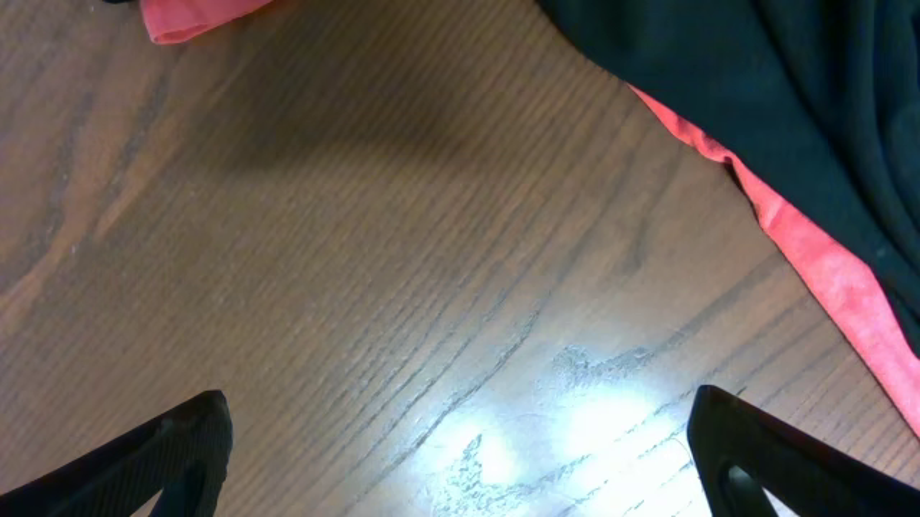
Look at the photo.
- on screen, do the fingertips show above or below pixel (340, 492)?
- Above.
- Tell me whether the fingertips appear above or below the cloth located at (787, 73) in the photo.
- Below.
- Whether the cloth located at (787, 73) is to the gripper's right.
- Yes.
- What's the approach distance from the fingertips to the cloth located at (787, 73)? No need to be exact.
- 12 cm.
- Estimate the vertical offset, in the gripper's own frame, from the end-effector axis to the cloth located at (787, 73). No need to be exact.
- Up: 6 cm.
